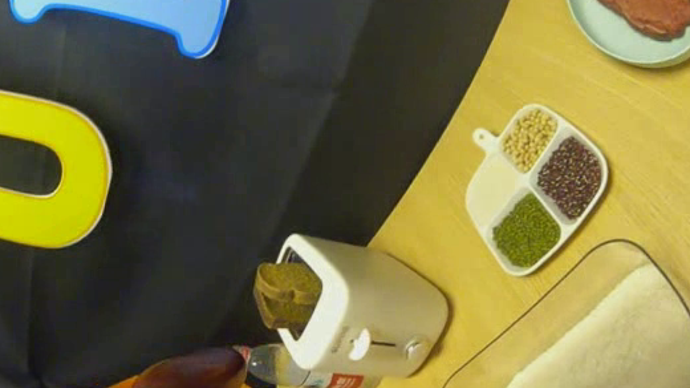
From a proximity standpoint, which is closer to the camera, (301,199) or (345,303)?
(345,303)

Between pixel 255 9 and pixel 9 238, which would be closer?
pixel 255 9

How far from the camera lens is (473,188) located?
0.534m

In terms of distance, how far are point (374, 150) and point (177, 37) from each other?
0.320 metres

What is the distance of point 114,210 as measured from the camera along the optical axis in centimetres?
57.3

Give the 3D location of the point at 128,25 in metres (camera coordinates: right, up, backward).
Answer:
(-0.249, 0.242, -0.439)

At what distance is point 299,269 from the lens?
1.707 ft

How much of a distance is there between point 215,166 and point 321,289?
9.70 inches

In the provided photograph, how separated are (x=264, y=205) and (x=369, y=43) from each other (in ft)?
0.993

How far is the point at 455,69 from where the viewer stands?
569 millimetres

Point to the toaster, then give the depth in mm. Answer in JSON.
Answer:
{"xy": [366, 316], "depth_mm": 430}

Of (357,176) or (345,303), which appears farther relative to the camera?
(357,176)

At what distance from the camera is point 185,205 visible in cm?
59.6

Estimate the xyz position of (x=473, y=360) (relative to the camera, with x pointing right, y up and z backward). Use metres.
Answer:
(0.164, -0.203, -0.441)

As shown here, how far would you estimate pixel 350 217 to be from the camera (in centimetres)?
67.3

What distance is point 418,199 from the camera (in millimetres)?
646

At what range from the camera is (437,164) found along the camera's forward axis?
0.627 metres

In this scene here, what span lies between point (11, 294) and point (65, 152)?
0.380m
